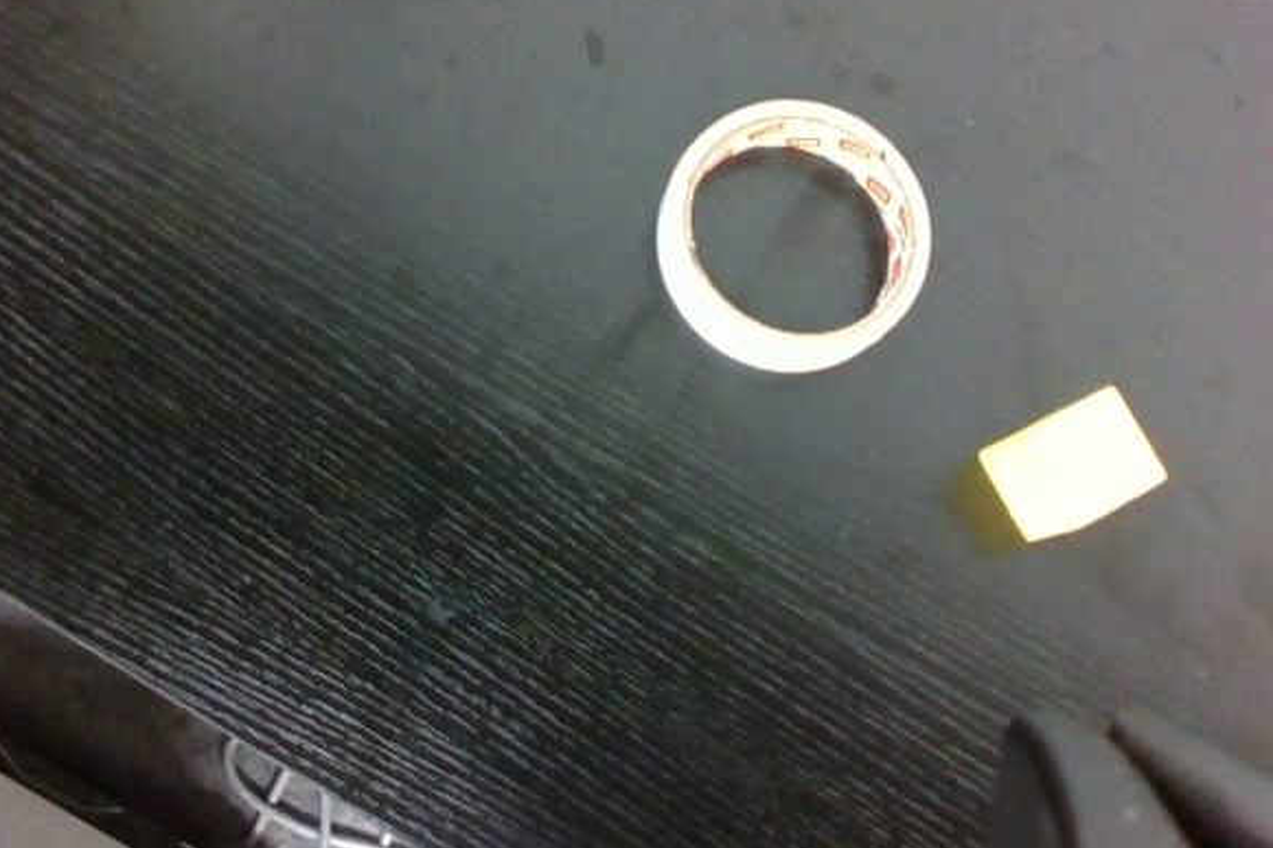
Q: From this photo, how wide is the tape roll at pixel (818, 130) (millimetres)?
A: 93mm
Q: Checking: how far is the yellow block from my camera right now (millimetres)?
A: 439mm
Q: Work out how far the yellow block at pixel (1085, 461) is from the tape roll at pixel (818, 130). Give it in millimetres.
A: 147mm
Q: Looking at this photo, what's the depth of the tape roll at pixel (818, 130) (millimetres)?
A: 473mm
